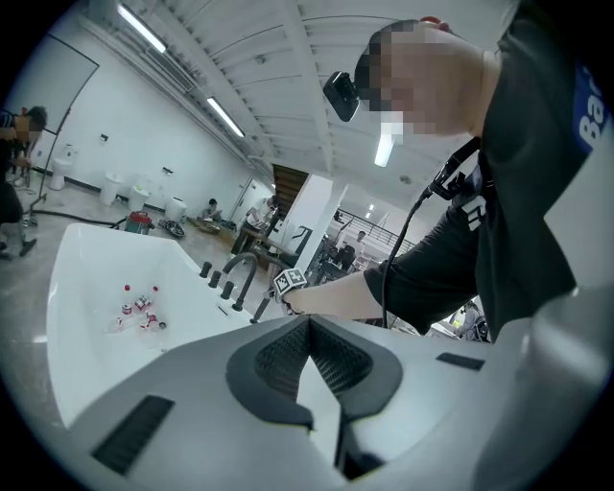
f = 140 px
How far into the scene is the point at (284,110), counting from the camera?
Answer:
2.10 m
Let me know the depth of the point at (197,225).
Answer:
3.52 m
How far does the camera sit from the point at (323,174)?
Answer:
3.36 m
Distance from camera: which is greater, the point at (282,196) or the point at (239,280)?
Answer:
The point at (282,196)
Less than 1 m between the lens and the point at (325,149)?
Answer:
No
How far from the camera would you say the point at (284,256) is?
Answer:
3.68 m
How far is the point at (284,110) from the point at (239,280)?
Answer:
3.18 m
